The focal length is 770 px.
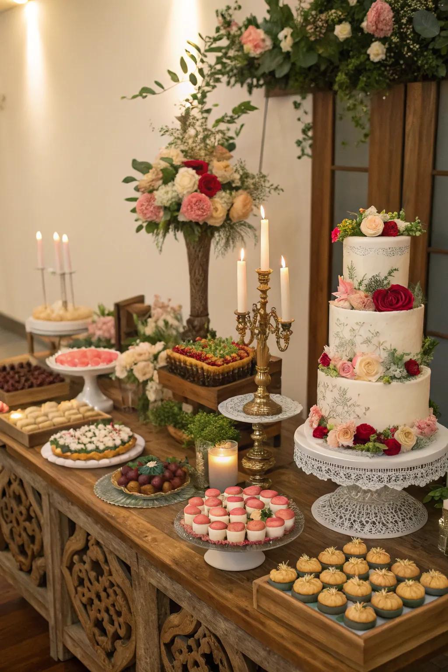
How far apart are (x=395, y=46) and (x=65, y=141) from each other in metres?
3.11

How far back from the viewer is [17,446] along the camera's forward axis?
2.73 metres

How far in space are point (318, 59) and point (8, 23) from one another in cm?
385

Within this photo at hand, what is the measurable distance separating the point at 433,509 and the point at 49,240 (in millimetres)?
4091

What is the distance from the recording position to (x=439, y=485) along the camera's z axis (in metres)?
2.16

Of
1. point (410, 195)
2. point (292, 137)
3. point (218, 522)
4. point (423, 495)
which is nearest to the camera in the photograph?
point (218, 522)

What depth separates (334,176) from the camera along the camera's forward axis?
9.78ft

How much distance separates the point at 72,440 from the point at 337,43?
162 cm

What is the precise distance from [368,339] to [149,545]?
0.78 metres

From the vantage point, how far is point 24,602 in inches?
118

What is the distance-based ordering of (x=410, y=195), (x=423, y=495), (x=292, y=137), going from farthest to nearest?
(x=292, y=137) → (x=410, y=195) → (x=423, y=495)

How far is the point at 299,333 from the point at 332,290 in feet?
0.96

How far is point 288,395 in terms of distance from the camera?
347 cm

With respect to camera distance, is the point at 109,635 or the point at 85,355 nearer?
the point at 109,635

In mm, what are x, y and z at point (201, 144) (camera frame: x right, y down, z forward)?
(-84, -701, 2807)

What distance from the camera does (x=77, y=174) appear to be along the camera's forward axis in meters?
4.99

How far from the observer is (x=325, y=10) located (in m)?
2.60

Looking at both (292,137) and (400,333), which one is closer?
(400,333)

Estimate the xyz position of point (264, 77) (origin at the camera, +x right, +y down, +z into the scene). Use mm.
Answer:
(153, -980, 2902)

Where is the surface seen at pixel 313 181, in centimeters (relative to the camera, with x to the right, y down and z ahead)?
(36, -61, 304)

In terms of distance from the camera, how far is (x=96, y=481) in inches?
95.4

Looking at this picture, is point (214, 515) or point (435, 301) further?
point (435, 301)

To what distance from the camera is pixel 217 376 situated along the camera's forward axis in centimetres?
253
